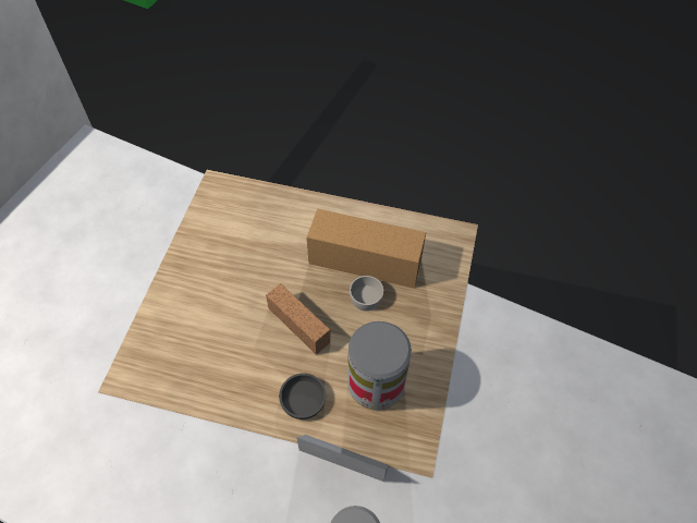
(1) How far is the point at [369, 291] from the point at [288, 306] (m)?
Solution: 0.13 m
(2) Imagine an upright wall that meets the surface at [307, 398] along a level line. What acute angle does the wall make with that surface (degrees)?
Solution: 90°
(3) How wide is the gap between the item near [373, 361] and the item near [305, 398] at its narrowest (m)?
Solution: 0.03 m
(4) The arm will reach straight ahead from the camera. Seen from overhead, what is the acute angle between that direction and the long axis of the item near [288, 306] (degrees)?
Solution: 45°
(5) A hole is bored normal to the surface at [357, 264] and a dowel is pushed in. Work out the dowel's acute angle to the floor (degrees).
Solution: 0°
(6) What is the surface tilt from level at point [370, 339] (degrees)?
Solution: 0°
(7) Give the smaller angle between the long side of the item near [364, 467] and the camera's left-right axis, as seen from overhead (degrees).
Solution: 20°
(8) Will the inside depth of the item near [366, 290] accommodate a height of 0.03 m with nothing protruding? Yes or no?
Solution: no
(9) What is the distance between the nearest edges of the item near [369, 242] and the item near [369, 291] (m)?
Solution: 0.01 m
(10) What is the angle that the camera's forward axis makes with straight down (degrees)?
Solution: 33°
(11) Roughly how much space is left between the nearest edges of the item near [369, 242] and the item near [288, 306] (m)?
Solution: 0.07 m
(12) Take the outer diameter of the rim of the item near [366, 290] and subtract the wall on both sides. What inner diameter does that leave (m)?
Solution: 0.04 m
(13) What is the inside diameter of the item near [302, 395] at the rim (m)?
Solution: 0.05 m
